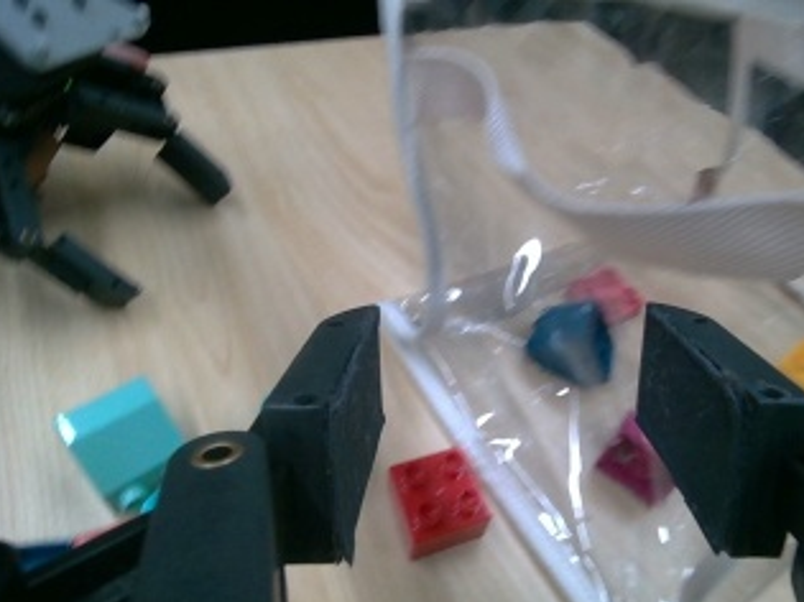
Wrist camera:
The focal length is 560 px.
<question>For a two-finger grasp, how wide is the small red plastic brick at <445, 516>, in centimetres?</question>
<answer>3.0</answer>
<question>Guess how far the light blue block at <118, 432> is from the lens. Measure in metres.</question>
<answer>0.198</answer>
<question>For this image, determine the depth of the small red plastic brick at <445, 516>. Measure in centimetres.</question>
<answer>20.6</answer>
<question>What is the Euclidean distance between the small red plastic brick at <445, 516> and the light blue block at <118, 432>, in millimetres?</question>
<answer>122</answer>
